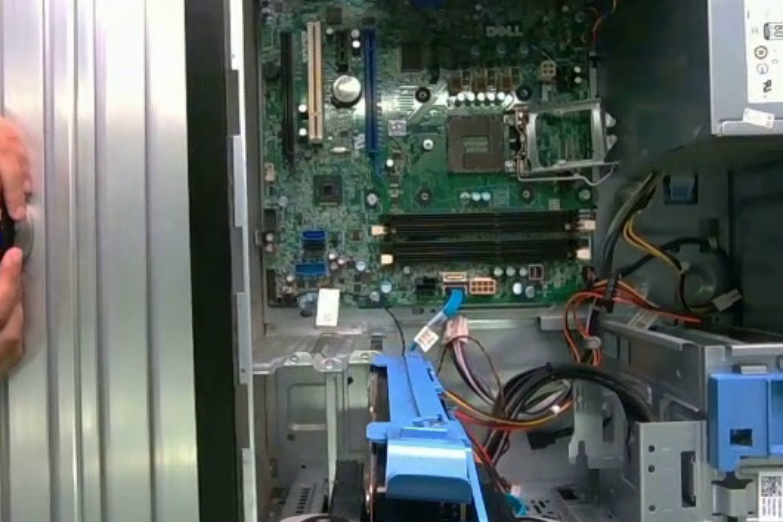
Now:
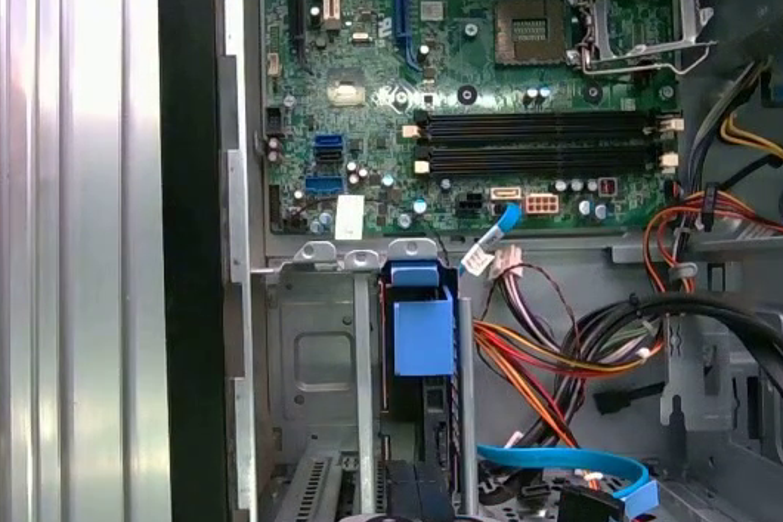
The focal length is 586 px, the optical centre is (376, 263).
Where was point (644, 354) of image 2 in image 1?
[556, 410]
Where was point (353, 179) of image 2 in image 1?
[333, 266]
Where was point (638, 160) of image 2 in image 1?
[561, 250]
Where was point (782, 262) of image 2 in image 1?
[649, 349]
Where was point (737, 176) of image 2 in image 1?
[640, 262]
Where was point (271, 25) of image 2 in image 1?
[267, 139]
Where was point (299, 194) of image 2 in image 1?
[290, 277]
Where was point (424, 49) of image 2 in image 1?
[390, 162]
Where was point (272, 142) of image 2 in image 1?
[269, 236]
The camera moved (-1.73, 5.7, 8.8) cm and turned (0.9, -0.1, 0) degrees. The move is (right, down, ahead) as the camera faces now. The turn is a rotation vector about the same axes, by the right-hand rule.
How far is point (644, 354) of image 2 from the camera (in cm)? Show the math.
Match in image 1: (556, 410)
Lens distortion: small
Corrected for the turn = (556, 410) rotated by (-0.9, 0.1, 0) degrees = (558, 420)
Shift in x = 558 - 644 = -86 px
Pixels from centre = 558 - 376 = 182 px
Depth = (focal length × move right - pixels from centre × move ahead) / shift = (586 × (-1.73) - 182 × 8.8) / (-86) = (-1013.78 - 1601.6) / (-86) = -2615.38 / (-86) = 30.4 cm
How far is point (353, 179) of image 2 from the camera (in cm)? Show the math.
Match in image 1: (333, 266)
Lens distortion: small
Corrected for the turn = (333, 266) rotated by (-0.9, 0.1, 0) degrees = (334, 275)
Shift in y = 275 - 179 = 96 px
Pixels from centre = 275 - 263 = 12 px
Depth = (focal length × move down - pixels from centre × move ahead) / shift = (586 × 5.7 - 12 × 8.8) / 96 = (3340.2 - 105.6) / 96 = 3234.6 / 96 = 33.7 cm
